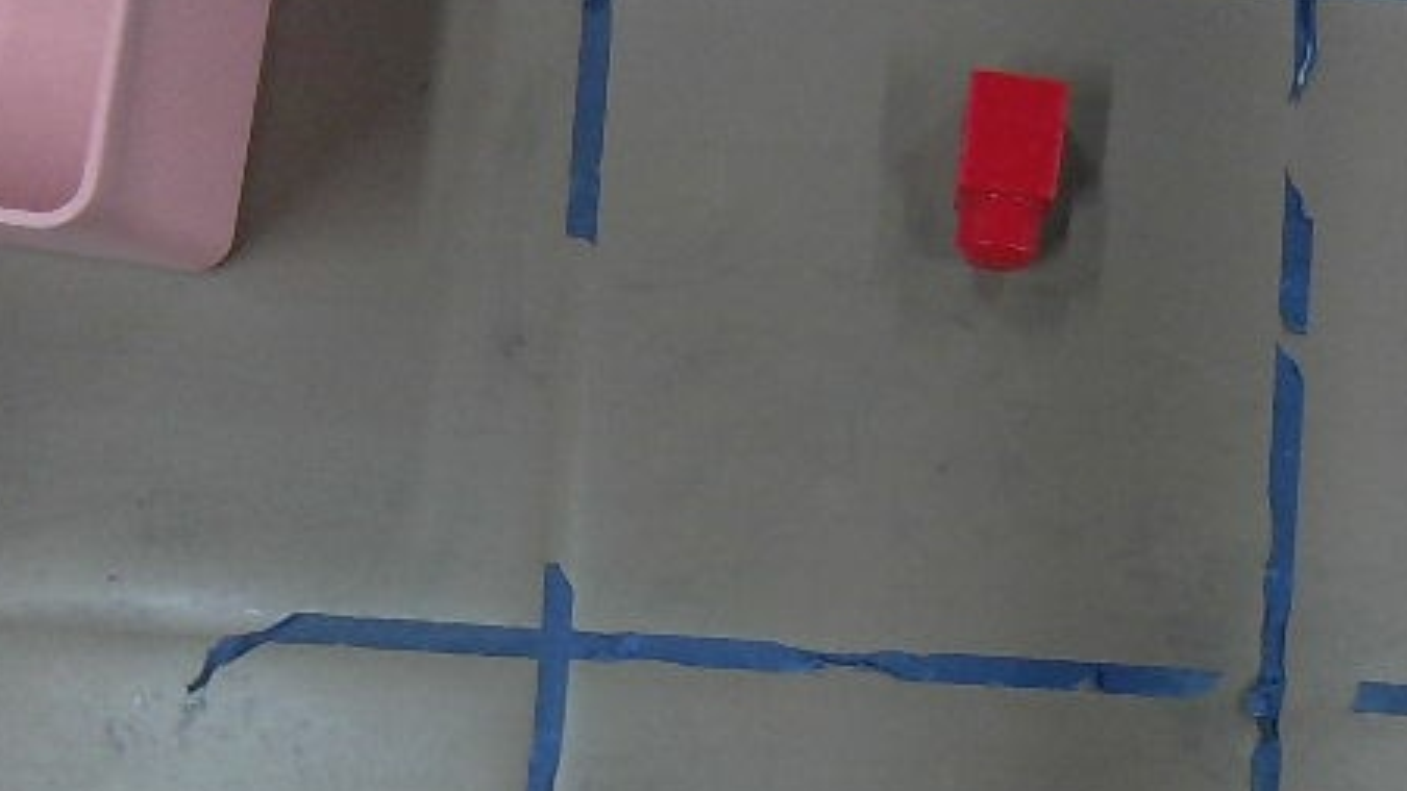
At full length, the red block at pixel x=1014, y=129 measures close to 2.3in.
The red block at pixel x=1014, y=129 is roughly 1.2in across.
